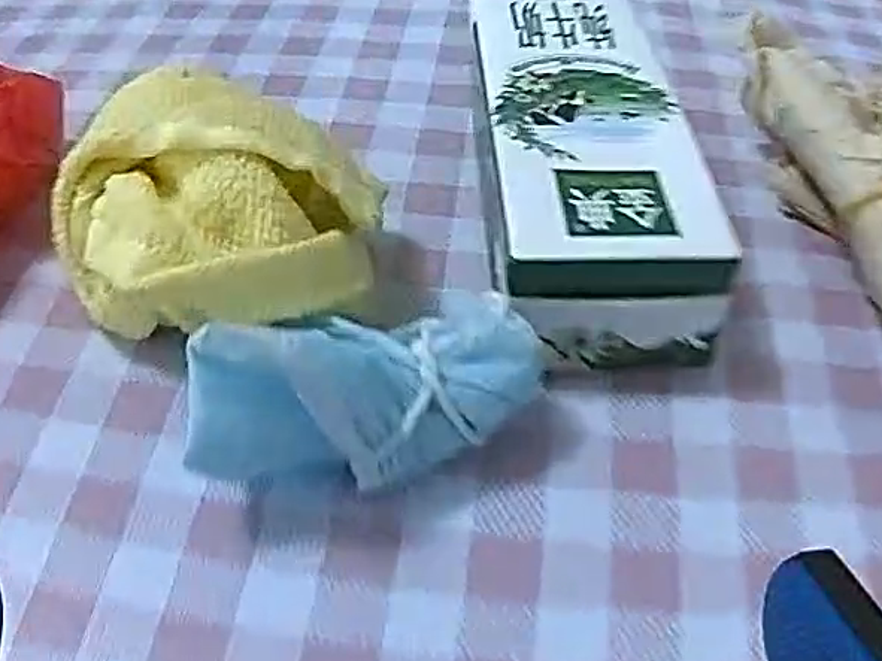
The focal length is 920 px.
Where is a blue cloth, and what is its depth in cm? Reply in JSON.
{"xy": [315, 397], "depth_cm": 16.8}
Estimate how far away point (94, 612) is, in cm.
17.0
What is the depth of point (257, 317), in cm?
19.0
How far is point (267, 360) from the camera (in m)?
0.163
